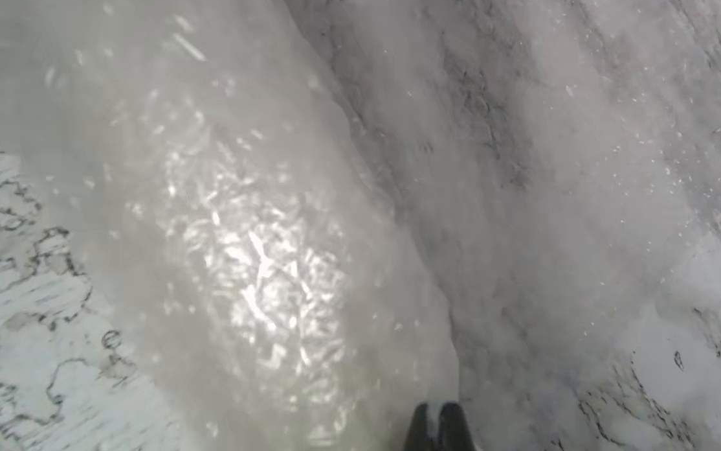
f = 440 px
Camera-to-point at (670, 361) range? Roughly is fine.

approx. 20 cm

how far away is the point at (710, 446) from the camera in this shot
Roughly is fine.

approx. 20 cm

Depth to the point at (483, 295), please. Roughly is fine.

approx. 18 cm

So how far is the point at (710, 446) from the point at (483, 295)? Roughly is fine.

approx. 15 cm

